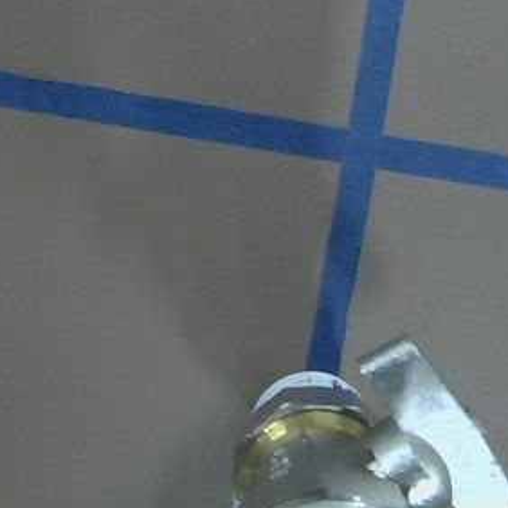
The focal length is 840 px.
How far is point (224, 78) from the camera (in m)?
0.234
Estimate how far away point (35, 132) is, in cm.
23.6
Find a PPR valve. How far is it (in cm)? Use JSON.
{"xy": [325, 471], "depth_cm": 16.9}
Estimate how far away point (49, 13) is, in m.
0.232
